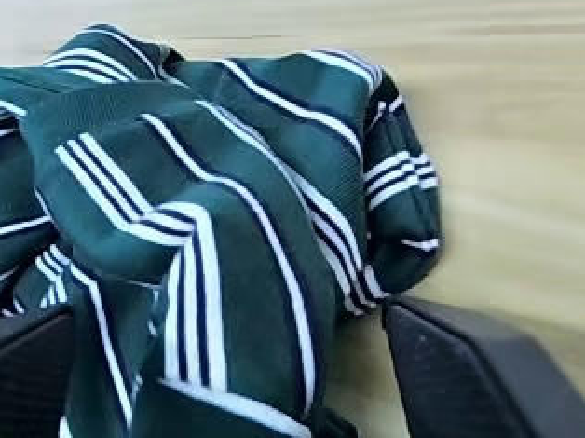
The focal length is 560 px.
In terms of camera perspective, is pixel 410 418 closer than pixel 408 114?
Yes

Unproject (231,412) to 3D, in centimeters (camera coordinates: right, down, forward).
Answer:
(-1.0, 3.2, 9.0)

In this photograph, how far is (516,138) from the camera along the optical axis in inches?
5.52

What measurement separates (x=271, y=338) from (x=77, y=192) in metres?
0.054

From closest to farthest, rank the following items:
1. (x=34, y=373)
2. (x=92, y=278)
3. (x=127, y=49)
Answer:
(x=34, y=373), (x=92, y=278), (x=127, y=49)

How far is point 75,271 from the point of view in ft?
0.424

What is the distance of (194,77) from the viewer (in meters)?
0.169

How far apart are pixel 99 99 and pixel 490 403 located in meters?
0.103

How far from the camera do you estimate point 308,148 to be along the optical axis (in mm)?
139

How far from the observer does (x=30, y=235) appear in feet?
0.495

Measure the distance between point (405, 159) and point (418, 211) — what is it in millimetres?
15

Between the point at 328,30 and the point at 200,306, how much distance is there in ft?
0.422

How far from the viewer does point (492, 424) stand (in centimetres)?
6.7

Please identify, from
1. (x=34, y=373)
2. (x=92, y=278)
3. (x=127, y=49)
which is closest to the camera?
(x=34, y=373)

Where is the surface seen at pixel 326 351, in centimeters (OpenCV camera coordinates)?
(0.6, 2.3, 9.8)

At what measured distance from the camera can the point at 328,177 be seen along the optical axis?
13.4 centimetres

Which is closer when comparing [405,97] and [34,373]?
[34,373]

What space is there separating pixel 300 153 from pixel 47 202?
60mm

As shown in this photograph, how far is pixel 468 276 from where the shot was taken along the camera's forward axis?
12.8cm

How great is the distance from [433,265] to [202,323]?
6.3 centimetres

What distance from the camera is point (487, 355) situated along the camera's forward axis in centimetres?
7.1

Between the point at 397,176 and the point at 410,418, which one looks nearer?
the point at 410,418

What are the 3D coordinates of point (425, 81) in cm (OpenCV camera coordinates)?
(3.7, -3.8, 16.2)
